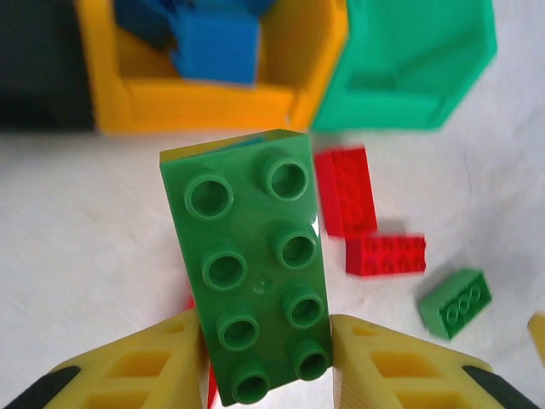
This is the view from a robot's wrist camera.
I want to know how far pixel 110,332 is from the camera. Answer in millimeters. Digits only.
193
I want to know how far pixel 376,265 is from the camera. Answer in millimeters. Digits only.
246
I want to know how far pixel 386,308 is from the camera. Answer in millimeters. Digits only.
275
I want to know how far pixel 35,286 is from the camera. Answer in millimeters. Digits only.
180
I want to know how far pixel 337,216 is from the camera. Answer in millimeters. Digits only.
235
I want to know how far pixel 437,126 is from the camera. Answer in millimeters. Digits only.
256
